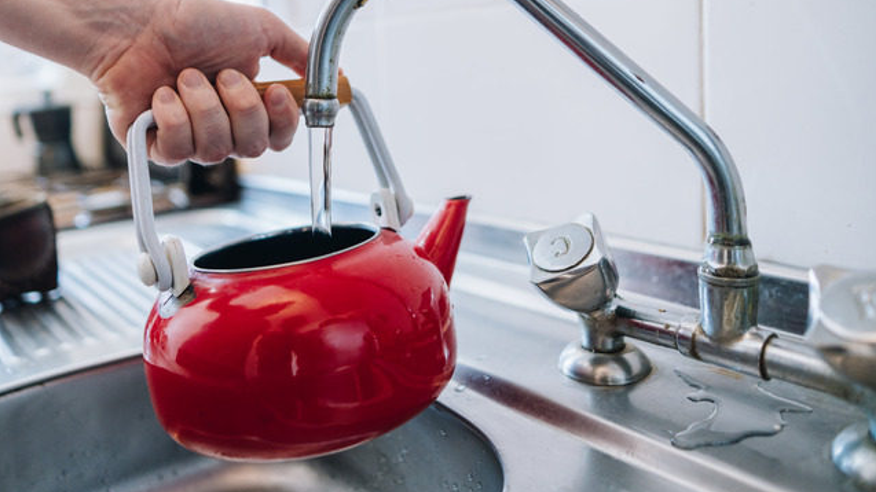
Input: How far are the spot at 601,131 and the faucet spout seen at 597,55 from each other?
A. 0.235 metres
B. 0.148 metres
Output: A. 0.235 metres
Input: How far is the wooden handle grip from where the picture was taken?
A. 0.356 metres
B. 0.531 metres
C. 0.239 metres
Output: B. 0.531 metres
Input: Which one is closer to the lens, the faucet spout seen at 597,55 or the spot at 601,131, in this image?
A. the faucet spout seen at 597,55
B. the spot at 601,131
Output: A. the faucet spout seen at 597,55
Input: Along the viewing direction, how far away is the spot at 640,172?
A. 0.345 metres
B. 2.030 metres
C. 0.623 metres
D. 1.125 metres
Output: C. 0.623 metres
